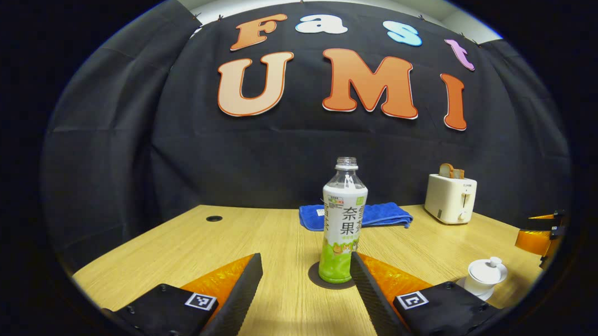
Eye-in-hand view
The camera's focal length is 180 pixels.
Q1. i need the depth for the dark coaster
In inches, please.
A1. 10.0 in

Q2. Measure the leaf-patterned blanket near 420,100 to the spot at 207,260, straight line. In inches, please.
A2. I can't find the leaf-patterned blanket in this picture.

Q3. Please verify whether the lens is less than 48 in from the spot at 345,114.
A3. yes

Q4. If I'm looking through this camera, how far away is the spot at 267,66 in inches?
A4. 22.8 in

